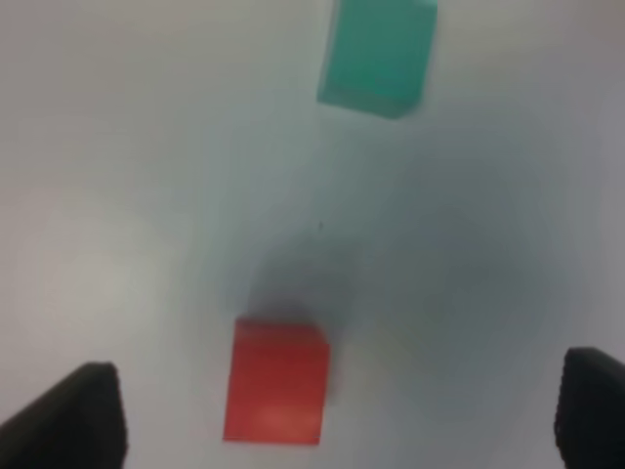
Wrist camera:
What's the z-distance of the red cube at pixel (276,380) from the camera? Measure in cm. approximately 24.3 cm
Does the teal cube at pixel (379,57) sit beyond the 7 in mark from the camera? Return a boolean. true
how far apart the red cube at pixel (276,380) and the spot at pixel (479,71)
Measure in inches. approximately 7.1 in
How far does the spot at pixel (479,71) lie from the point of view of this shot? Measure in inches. approximately 11.8 in
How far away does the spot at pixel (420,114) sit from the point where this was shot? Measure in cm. approximately 29.5 cm
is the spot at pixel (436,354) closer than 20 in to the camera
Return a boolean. true
